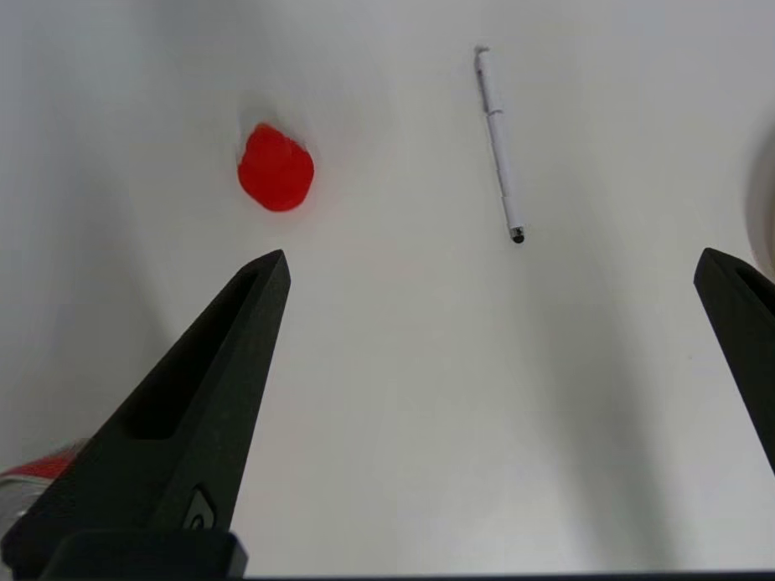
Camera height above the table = 365 mm
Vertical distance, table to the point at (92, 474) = 290 mm
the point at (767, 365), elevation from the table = 279 mm
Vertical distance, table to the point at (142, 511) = 295 mm
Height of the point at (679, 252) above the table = 0 mm
